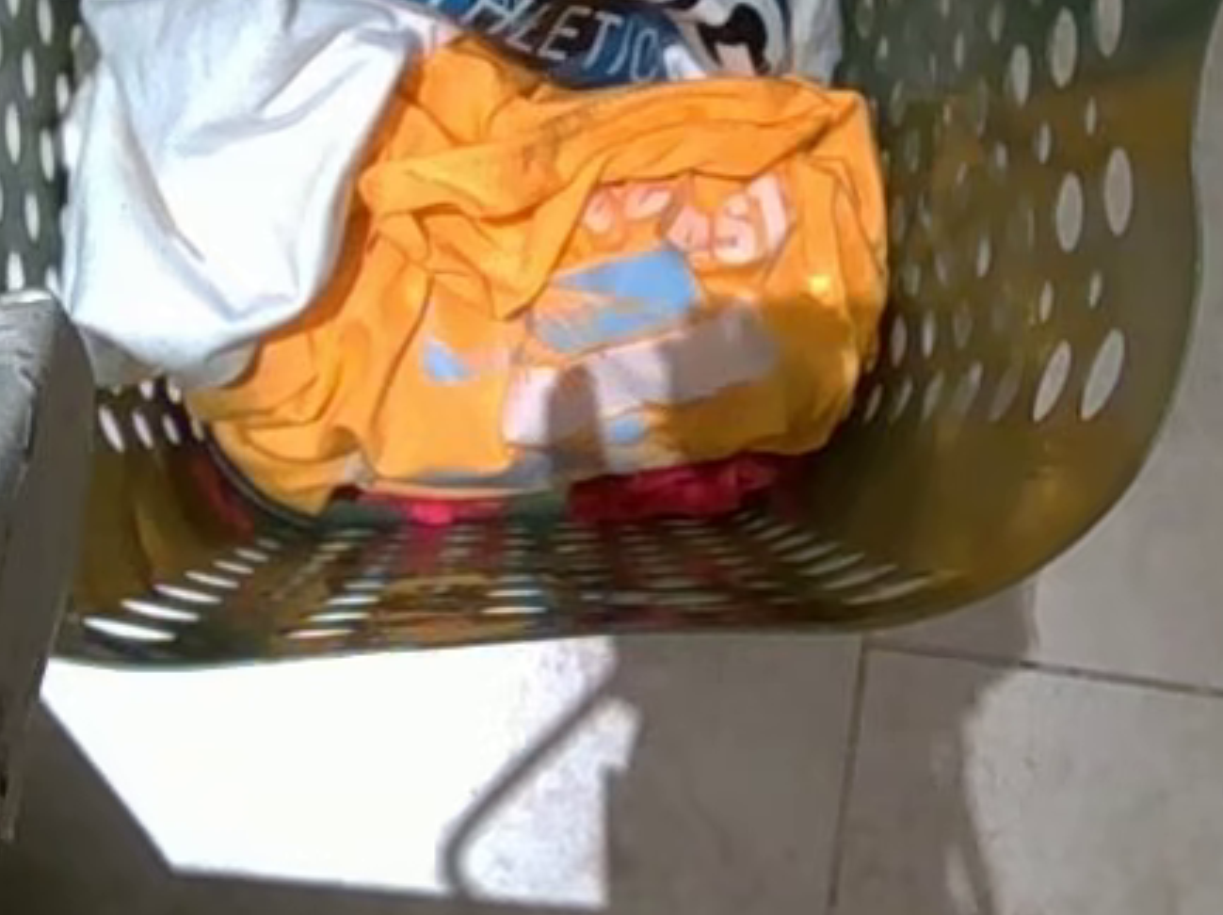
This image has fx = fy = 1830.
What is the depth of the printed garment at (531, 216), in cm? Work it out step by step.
Actual size ≈ 12.0 cm
Edges: (523, 70), (546, 487)
Size in the image = √((546 - 523)² + (487 - 70)²) = 418 px
Distance from the camera = focal length × actual size / size in the image = 1830 × 12.0 / 418 = 52.5 cm
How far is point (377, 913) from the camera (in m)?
0.641
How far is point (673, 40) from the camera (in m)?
0.523
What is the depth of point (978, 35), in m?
0.485
